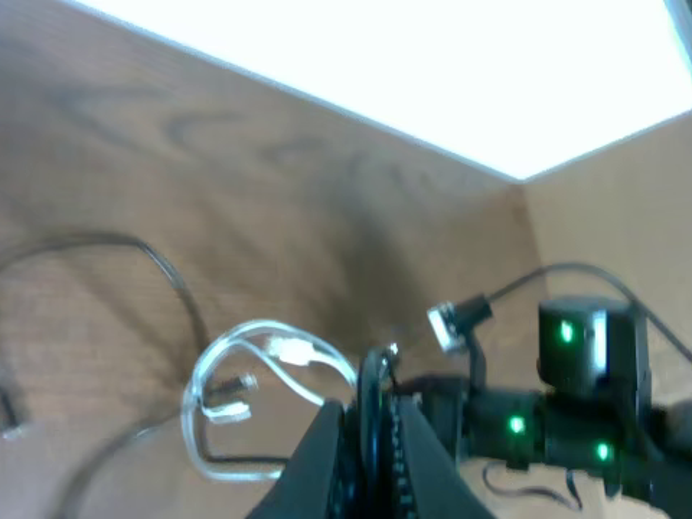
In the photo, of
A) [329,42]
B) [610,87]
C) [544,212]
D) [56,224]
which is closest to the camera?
[56,224]

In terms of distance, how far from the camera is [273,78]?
560mm

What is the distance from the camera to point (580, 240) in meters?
0.928

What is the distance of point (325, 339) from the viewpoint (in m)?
0.507

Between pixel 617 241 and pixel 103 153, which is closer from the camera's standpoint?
pixel 103 153

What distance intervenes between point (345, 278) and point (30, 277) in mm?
309

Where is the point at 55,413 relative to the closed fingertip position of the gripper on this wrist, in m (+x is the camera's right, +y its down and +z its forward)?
(-0.200, 0.070, 0.229)

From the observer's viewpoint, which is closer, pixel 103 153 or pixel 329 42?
pixel 103 153

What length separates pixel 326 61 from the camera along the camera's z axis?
546mm

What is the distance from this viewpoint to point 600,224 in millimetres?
902

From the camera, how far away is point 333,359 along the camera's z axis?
19.97 inches

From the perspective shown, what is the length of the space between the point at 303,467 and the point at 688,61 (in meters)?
0.845

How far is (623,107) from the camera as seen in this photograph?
2.503 feet

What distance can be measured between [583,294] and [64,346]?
0.893 metres

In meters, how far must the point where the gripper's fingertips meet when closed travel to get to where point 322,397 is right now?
0.404

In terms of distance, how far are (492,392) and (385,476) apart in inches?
12.12

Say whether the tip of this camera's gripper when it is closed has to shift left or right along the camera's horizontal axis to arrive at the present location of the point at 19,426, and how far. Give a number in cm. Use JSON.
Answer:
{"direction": "left", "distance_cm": 21.4}

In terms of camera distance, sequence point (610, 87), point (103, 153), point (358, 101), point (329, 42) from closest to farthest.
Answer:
point (103, 153) → point (329, 42) → point (358, 101) → point (610, 87)

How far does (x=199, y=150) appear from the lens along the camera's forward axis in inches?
18.17

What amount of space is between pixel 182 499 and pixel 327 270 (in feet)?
0.878

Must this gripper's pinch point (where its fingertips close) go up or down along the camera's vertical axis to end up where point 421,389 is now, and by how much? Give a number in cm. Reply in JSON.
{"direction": "down", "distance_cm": 6.8}

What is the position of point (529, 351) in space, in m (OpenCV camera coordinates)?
(0.335, 0.167, 0.833)

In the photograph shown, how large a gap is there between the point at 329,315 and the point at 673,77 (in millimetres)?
654

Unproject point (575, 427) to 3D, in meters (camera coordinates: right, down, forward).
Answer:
(0.161, 0.118, 0.318)

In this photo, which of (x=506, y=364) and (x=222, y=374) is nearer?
(x=222, y=374)

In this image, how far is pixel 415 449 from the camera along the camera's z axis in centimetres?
6.9

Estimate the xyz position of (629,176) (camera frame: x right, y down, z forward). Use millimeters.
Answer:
(546, -160, 868)
